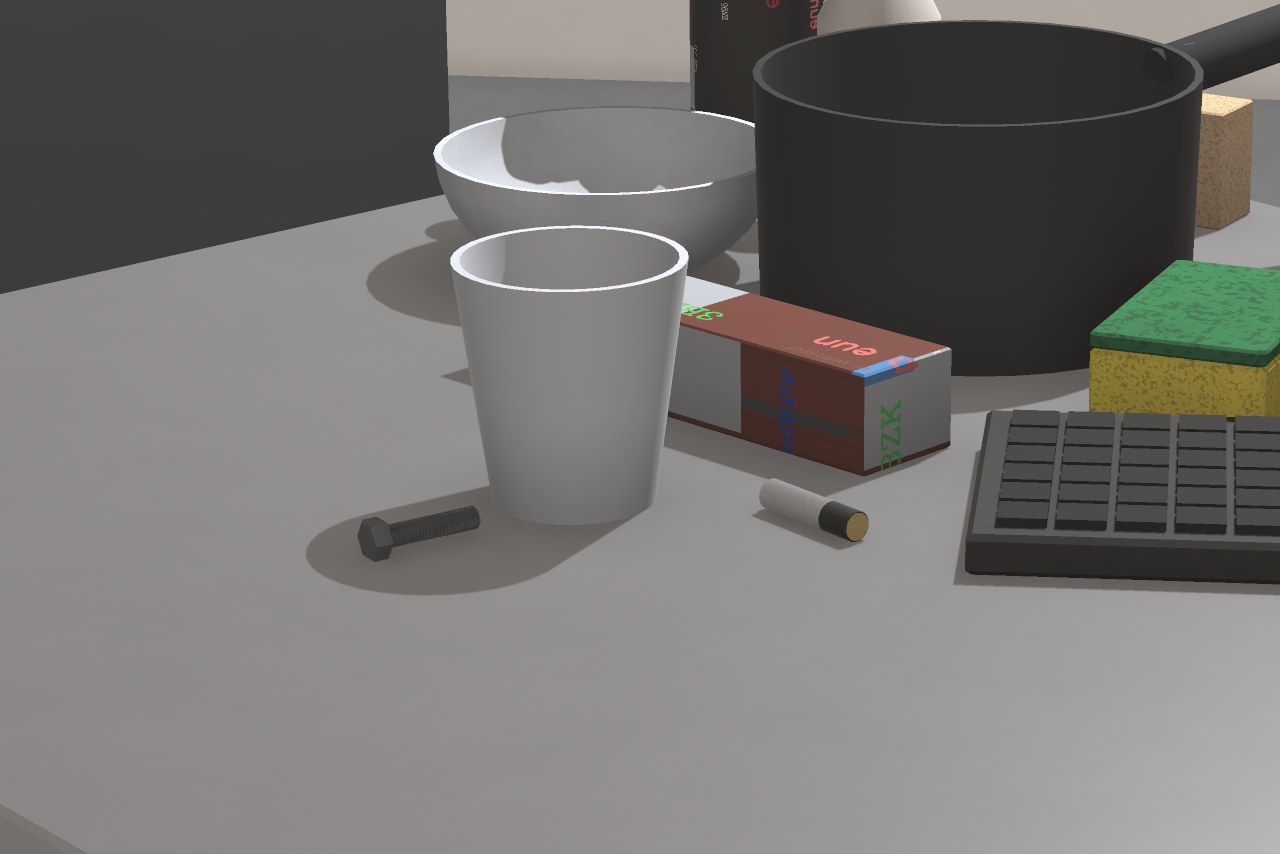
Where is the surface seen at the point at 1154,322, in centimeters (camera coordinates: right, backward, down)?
(18.1, -148.9, -3.7)

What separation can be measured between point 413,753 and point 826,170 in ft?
1.316

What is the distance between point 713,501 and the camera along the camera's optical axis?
142.5 cm

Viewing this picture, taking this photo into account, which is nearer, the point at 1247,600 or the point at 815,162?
the point at 1247,600

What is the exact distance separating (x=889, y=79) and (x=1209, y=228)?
0.513 feet

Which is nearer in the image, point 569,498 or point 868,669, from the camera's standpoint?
point 868,669

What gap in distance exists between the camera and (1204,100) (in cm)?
173.9

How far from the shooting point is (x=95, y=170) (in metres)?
2.093

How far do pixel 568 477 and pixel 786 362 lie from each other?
0.105m

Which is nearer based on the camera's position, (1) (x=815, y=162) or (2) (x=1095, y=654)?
(2) (x=1095, y=654)

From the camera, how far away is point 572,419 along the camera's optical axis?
4.552 ft

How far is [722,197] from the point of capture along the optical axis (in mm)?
1631

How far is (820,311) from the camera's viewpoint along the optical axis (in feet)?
5.157

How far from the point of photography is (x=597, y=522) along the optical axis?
140.6 cm

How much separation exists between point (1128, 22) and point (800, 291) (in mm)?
3739

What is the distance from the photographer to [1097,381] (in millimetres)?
1483

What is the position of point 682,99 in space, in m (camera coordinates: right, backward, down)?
(0.053, -5.292, -0.410)

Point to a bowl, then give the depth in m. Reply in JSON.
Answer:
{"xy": [606, 166], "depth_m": 1.742}

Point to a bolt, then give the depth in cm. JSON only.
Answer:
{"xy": [412, 530], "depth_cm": 137.9}
